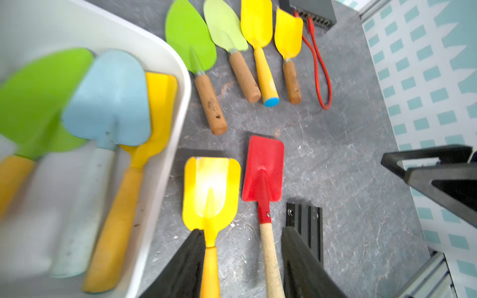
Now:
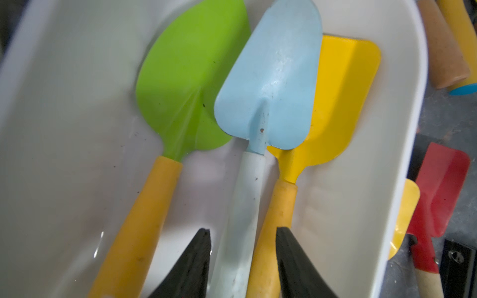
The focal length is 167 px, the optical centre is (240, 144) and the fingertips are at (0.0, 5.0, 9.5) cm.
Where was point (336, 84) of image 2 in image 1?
[163, 101]
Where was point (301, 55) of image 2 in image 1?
[129, 84]
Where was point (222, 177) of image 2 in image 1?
[79, 170]
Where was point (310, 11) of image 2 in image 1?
[129, 57]
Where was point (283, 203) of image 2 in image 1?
[126, 182]
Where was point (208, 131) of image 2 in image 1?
[62, 137]
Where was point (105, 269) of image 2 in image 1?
out of view
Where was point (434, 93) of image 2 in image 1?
[262, 107]
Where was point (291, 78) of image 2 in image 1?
[127, 99]
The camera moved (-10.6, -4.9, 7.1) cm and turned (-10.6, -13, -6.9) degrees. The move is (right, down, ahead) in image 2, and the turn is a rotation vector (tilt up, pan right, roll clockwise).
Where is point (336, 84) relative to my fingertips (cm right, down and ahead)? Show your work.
Match in image 1: (163, 101)
Lens distortion: small
With the camera's turn undone = (163, 101) rotated by (10.6, 13, 6.9) degrees = (209, 64)
Shift in x = 209 - 336 = -127 px
Pixels from centre = 209 - 240 = -31 px
Depth = (focal length * move right - pixels from centre * move ahead) / shift = (167 * (-10.6) - (-31) * 7.1) / (-127) = (-1770.2 - (-220.1)) / (-127) = -1550.1 / (-127) = 12.2 cm
Right of the camera ≈ 7.0 cm
Down from the camera ≈ -4.1 cm
From the fingertips = (right, down, depth) - fingertips = (7.0, -4.1, 12.2) - (0.0, 5.0, 9.5) = (7.0, -9.1, 2.7) cm
If I closed now, would that point be between the fingertips? no
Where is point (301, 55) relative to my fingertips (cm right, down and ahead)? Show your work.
Match in image 1: (129, 84)
Lens distortion: small
With the camera's turn undone = (129, 84) rotated by (10.6, 13, 6.9) degrees = (179, 45)
Shift in x = 179 - 301 = -122 px
Pixels from centre = 179 - 240 = -61 px
Depth = (focal length * move right - pixels from centre * move ahead) / shift = (167 * (-10.6) - (-61) * 7.1) / (-122) = (-1770.2 - (-433.1)) / (-122) = -1337.1 / (-122) = 11.0 cm
Right of the camera ≈ 4.0 cm
Down from the camera ≈ -5.5 cm
From the fingertips = (right, down, depth) - fingertips = (4.0, -5.5, 11.0) - (0.0, 5.0, 9.5) = (4.0, -10.5, 1.5) cm
If I closed now, would that point be between the fingertips? no
